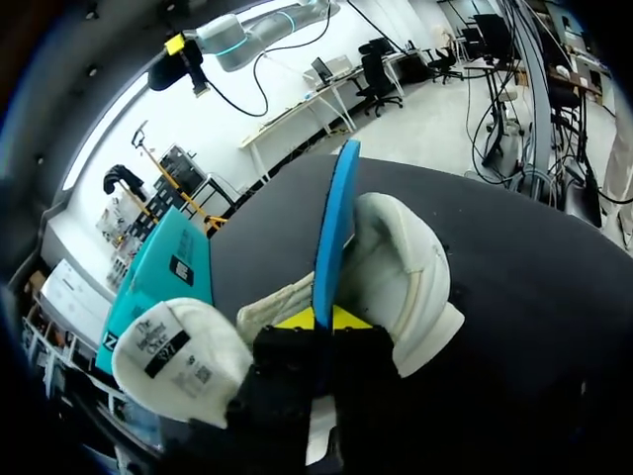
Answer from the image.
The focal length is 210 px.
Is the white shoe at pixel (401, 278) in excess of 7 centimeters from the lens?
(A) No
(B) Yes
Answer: B
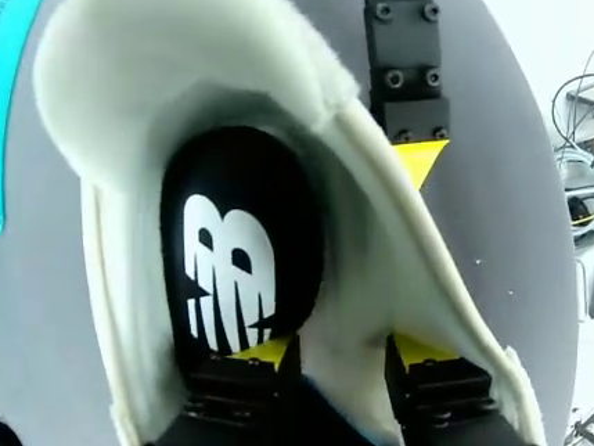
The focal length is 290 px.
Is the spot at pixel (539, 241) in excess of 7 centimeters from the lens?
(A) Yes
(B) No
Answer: A
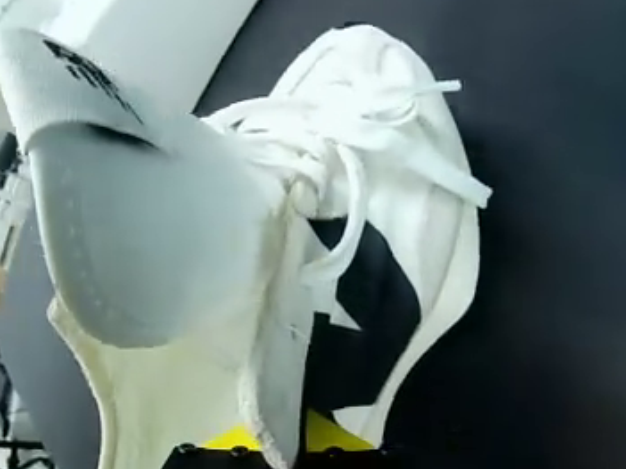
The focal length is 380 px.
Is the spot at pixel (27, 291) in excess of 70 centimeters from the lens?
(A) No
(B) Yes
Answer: A
